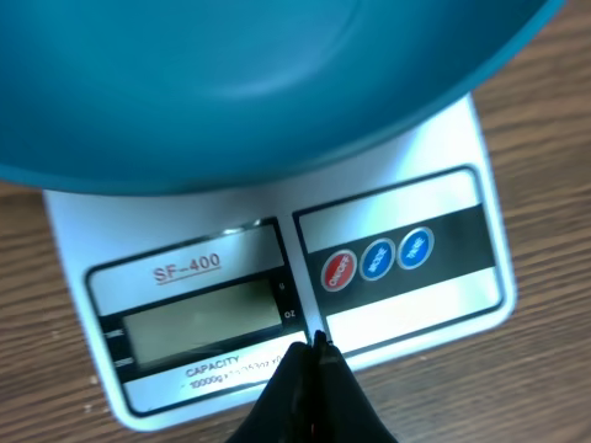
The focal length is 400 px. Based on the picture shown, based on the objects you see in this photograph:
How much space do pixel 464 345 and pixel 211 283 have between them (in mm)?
104

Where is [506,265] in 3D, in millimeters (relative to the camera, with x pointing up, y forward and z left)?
(-16, 143, -78)

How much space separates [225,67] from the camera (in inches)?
5.13

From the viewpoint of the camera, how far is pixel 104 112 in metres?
0.111

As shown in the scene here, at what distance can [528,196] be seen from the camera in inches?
6.36

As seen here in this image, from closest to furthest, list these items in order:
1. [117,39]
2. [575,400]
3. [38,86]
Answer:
[38,86], [117,39], [575,400]

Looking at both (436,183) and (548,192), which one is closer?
(436,183)

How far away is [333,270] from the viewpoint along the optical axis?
0.142 m

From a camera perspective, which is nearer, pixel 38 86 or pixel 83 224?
pixel 38 86

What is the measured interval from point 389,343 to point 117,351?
0.316 feet

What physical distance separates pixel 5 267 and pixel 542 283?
0.215m

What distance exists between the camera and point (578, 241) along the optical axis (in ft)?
0.527

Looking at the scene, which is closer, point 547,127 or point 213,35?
point 213,35

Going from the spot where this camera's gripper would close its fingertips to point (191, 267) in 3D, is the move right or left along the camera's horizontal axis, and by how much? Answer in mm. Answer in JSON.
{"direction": "left", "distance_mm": 41}

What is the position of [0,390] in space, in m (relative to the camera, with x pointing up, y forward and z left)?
(-0.065, 0.158, 0.113)

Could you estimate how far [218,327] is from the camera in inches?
5.60

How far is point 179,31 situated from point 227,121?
0.038 m

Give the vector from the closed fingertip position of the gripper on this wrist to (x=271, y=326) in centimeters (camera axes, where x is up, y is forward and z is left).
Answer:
(-0.3, 4.8, 1.3)

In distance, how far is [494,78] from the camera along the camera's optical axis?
0.164 metres

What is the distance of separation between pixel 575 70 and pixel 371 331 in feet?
0.466

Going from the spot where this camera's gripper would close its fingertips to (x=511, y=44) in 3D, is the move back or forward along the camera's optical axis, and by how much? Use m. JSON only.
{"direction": "back", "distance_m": 0.035}

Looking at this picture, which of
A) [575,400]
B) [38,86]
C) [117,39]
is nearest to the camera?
[38,86]

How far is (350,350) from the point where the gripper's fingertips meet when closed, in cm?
5.3

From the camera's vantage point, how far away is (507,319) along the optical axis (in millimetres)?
159

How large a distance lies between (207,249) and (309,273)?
0.120 feet

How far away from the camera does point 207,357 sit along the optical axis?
5.62 inches

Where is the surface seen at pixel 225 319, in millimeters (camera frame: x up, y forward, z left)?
(-34, 142, 24)
